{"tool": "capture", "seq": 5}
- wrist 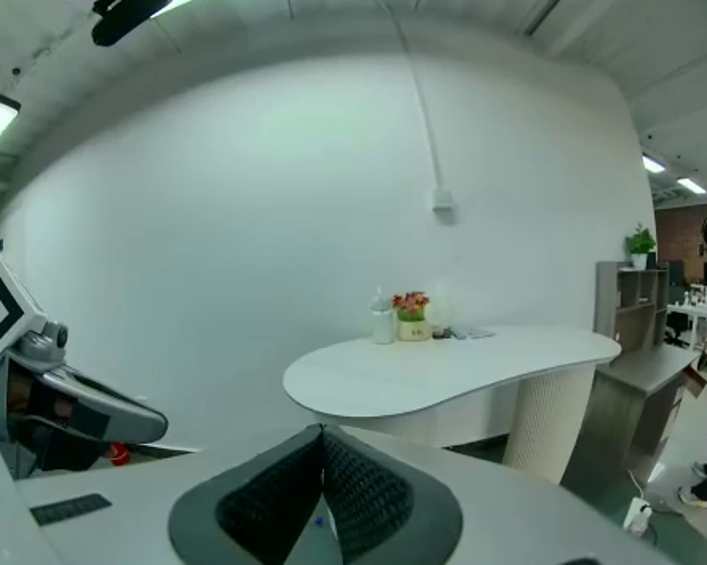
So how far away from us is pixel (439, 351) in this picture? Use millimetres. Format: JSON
{"result_mm": 795}
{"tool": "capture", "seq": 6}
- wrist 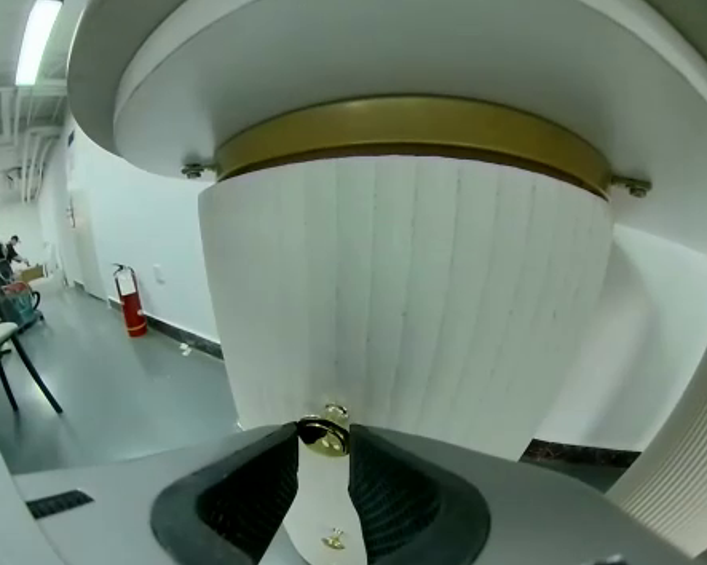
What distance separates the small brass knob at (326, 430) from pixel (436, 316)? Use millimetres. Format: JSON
{"result_mm": 74}
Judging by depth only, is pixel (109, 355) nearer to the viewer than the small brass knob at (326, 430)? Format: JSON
{"result": false}
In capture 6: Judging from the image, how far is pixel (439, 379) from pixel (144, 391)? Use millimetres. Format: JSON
{"result_mm": 1248}
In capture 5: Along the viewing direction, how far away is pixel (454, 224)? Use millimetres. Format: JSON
{"result_mm": 1061}
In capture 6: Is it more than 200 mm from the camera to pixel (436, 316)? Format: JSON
{"result": false}
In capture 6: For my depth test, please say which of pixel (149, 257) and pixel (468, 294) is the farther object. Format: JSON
{"result": "pixel (149, 257)"}
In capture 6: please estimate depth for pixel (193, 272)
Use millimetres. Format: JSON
{"result_mm": 985}
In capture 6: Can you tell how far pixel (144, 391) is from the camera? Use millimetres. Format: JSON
{"result_mm": 773}
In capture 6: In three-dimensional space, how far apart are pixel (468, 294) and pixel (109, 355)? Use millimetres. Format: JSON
{"result_mm": 1750}
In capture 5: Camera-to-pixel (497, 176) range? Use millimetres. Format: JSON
{"result_mm": 1064}
